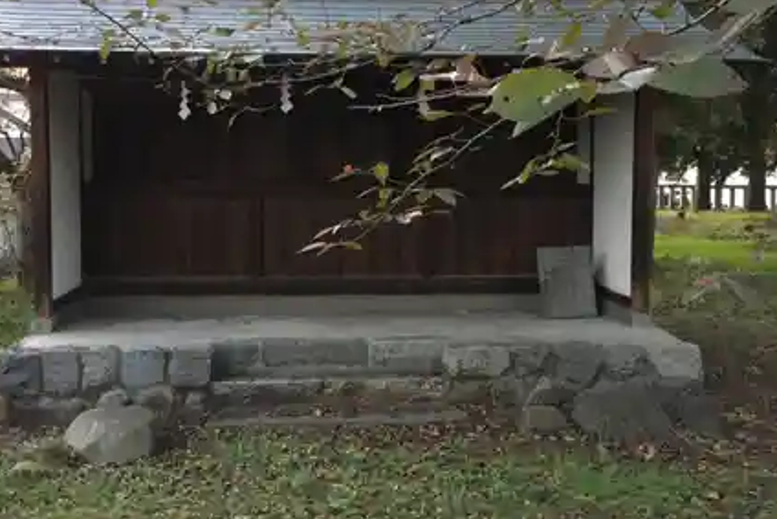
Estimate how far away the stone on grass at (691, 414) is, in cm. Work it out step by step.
Opposite edges: (666, 410), (720, 410)
Actual size ≈ 32.0 cm
Size in the image = 720 − 666 = 54 px
Focal length ≈ 920 px
Depth = focal length × actual size ÷ size in the image = 920 × 32.0 ÷ 54 = 545.2 cm
